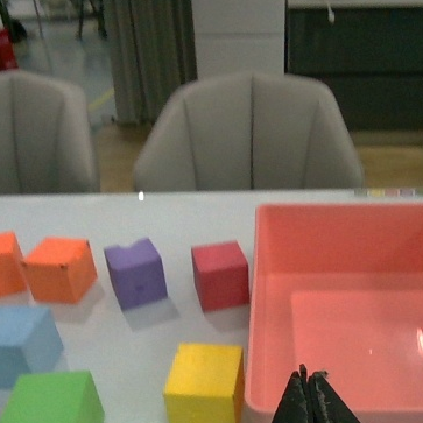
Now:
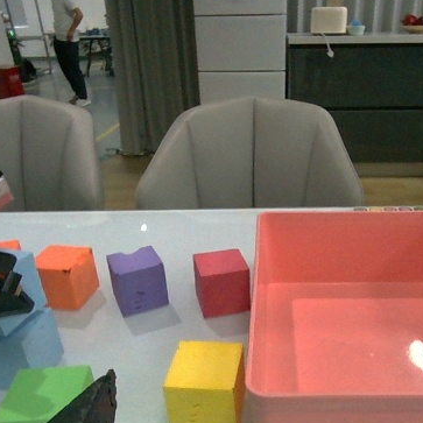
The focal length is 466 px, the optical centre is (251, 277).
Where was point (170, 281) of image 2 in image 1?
[168, 274]
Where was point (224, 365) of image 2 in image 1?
[223, 369]
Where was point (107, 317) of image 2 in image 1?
[106, 311]
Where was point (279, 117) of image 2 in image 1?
[278, 95]
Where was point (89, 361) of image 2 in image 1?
[89, 361]
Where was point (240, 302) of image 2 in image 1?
[239, 295]
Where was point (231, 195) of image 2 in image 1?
[229, 175]
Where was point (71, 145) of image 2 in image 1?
[65, 124]
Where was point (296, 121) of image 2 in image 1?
[296, 99]
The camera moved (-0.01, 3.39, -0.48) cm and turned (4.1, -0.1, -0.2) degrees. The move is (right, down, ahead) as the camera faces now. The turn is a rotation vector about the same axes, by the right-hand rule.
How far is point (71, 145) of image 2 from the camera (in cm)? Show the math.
Match in image 1: (65, 124)
Lens distortion: small
Without the rotation = (65, 124) rotated by (-4.1, 0.1, 0.2) degrees = (70, 160)
Disparity in y = 160 - 145 = 15 px
Pixels from centre = 160 - 277 = -117 px
Depth = (focal length * move down - pixels from centre * move ahead) / disparity = (466 * 3.39 - (-117) * (-0.48)) / 15 = (1579.74 - 56.16) / 15 = 1523.58 / 15 = 101.6 cm
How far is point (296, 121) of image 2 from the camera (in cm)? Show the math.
Match in image 1: (296, 99)
Lens distortion: small
Without the rotation = (296, 99) rotated by (-4.1, 0.1, 0.2) degrees = (296, 136)
Disparity in y = 136 - 121 = 15 px
Pixels from centre = 136 - 277 = -141 px
Depth = (focal length * move down - pixels from centre * move ahead) / disparity = (466 * 3.39 - (-141) * (-0.48)) / 15 = (1579.74 - 67.68) / 15 = 1512.06 / 15 = 100.8 cm
